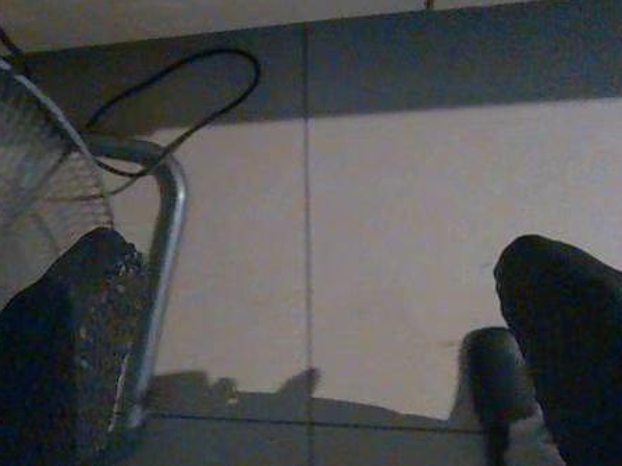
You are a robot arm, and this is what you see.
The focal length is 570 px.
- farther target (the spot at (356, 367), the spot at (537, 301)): the spot at (356, 367)
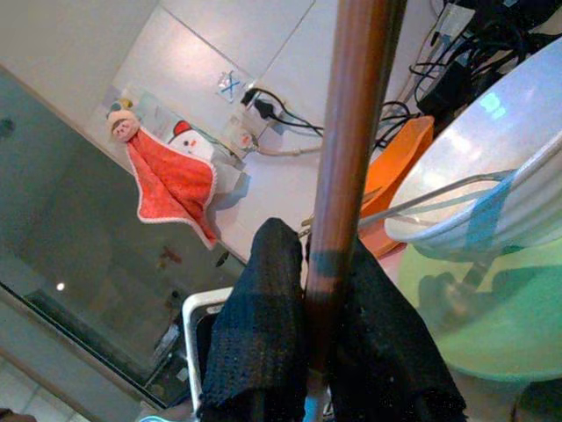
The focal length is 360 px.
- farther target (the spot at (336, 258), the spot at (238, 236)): the spot at (238, 236)
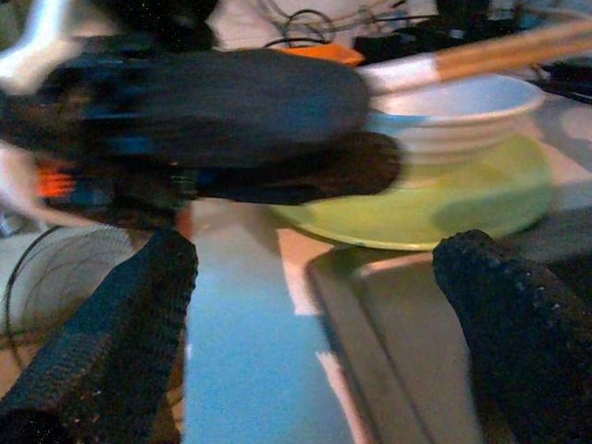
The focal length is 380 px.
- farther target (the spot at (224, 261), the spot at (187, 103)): the spot at (224, 261)
